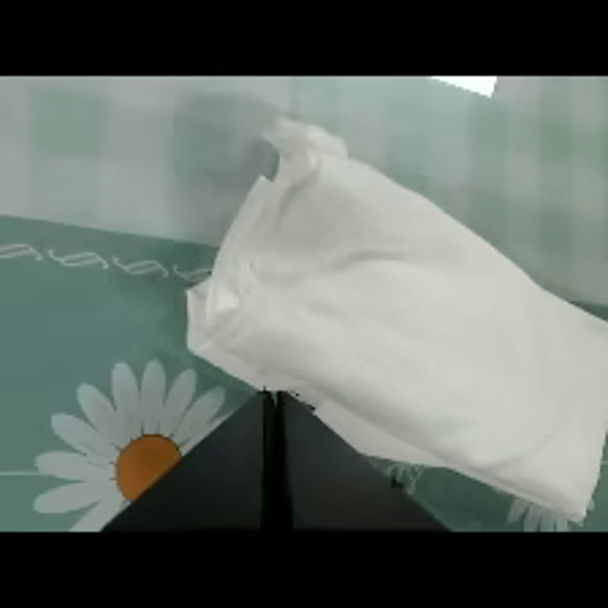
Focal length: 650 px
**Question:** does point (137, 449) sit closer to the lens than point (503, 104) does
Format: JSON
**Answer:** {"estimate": true}

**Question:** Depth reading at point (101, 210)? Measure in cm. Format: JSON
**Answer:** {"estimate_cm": 36.0}

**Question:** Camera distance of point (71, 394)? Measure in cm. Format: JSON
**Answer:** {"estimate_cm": 33.9}

